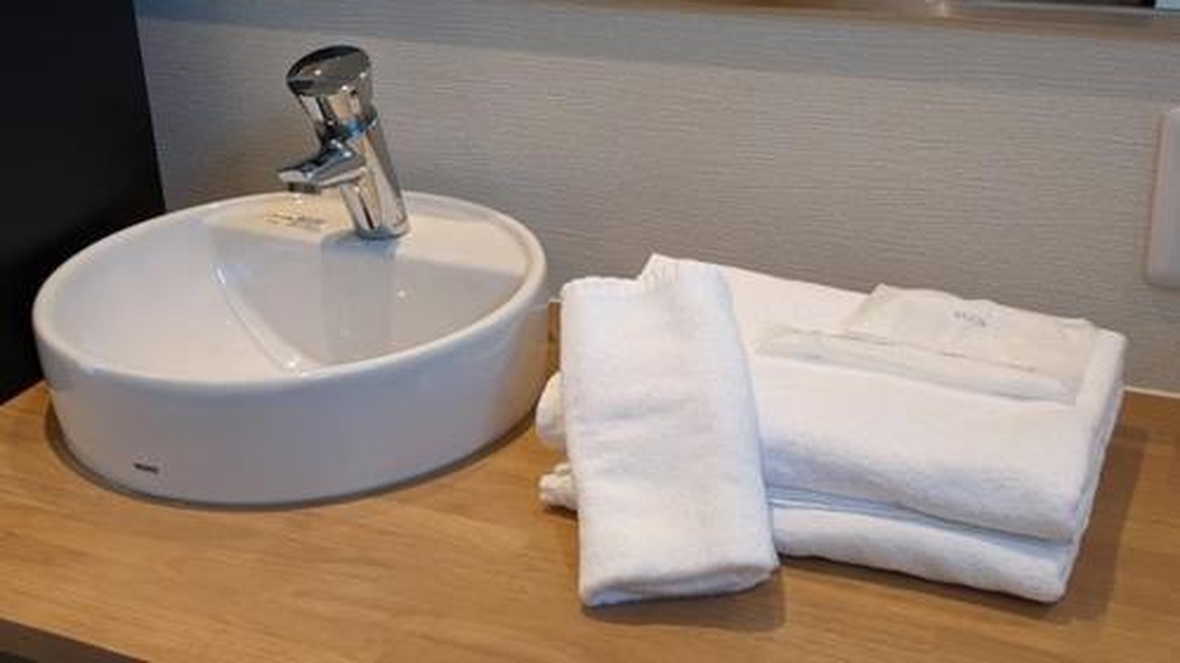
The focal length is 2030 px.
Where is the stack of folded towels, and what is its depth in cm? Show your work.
Location: (820, 430)
Endpoints: (536, 416), (1108, 440)
Apparent size = sqrt((1108 - 536)**2 + (440 - 416)**2) = 573 px
Physical size ~ 35.1 cm
Depth = focal length * physical size / apparent size = 2030 * 35.1 / 573 = 124.4 cm
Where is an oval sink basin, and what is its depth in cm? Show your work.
Location: (293, 345)
Endpoints: (48, 369), (543, 322)
Apparent size = sqrt((543 - 48)**2 + (369 - 322)**2) = 497 px
Physical size ~ 35.5 cm
Depth = focal length * physical size / apparent size = 2030 * 35.5 / 497 = 145.0 cm
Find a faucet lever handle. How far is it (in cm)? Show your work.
Location: (333, 86)
Endpoints: (300, 57), (369, 116)
Apparent size = sqrt((369 - 300)**2 + (116 - 57)**2) = 91 px
Physical size ~ 6.3 cm
Depth = focal length * physical size / apparent size = 2030 * 6.3 / 91 = 140.5 cm
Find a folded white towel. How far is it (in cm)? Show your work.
Location: (907, 536)
Endpoints: (543, 494), (1072, 555)
Apparent size = sqrt((1072 - 543)**2 + (555 - 494)**2) = 533 px
Physical size ~ 32.1 cm
Depth = focal length * physical size / apparent size = 2030 * 32.1 / 533 = 122.3 cm
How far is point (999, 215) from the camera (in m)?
1.424
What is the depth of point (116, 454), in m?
1.333
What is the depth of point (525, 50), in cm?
150.7
